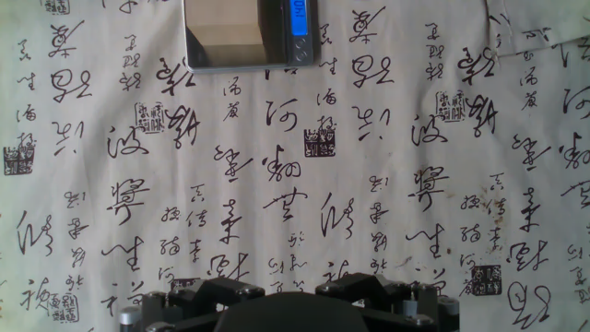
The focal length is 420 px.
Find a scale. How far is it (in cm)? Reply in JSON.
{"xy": [246, 35], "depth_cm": 36.8}
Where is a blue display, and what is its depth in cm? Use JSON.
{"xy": [296, 29], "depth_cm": 41.0}
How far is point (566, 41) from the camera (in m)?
0.422
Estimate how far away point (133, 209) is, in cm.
41.3
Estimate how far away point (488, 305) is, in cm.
42.0
